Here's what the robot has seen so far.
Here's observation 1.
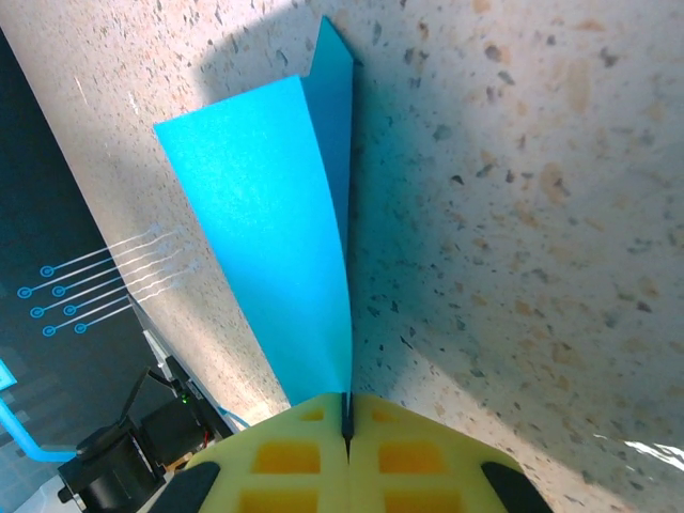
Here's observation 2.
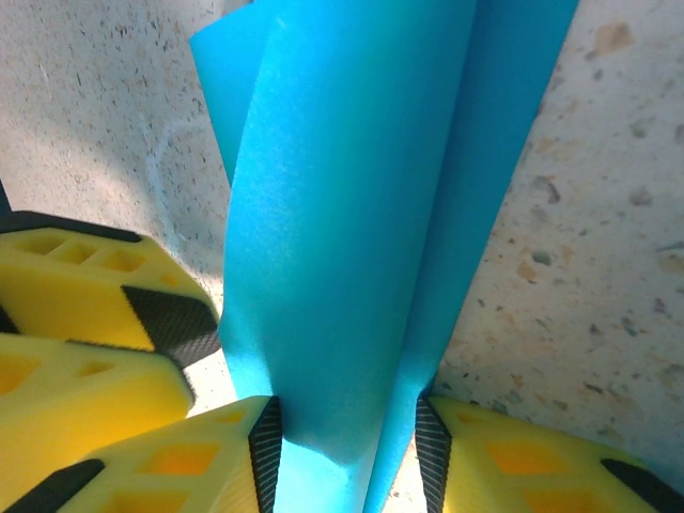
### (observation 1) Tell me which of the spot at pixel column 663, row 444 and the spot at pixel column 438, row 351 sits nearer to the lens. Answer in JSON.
{"value": "spot at pixel column 663, row 444"}

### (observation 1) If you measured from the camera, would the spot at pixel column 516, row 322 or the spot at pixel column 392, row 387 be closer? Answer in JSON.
{"value": "spot at pixel column 516, row 322"}

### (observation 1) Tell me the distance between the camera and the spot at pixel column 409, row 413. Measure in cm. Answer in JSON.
{"value_cm": 7.9}

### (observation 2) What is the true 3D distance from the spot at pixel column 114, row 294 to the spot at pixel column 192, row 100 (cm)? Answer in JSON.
{"value_cm": 6.0}

